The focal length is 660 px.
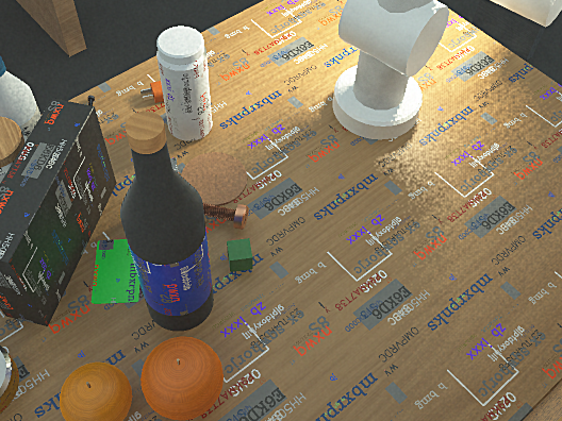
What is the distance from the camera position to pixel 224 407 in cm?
69.4

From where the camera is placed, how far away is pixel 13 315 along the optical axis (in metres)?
0.735

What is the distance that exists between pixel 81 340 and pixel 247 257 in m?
0.206

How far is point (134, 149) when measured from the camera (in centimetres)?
51.9

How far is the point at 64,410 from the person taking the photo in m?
0.638

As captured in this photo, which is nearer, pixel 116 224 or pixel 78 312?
pixel 78 312

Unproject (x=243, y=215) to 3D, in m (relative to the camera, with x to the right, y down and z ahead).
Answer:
(-0.046, 0.006, 0.798)

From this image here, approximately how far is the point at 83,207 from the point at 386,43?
1.329 ft

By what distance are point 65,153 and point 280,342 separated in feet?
1.017

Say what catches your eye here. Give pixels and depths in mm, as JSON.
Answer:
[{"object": "coaster", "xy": [216, 178], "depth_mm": 860}, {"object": "bolt", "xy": [228, 214], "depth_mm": 809}, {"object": "bottle", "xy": [165, 231], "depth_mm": 582}]

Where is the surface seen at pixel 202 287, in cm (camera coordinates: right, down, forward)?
(-8.2, 8.1, 69.1)

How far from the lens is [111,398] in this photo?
2.088 feet

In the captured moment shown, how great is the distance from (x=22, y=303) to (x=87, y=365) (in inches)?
4.15

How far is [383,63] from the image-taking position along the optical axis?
0.828 m

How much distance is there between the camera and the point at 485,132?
0.926 m

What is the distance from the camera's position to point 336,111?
3.011 feet
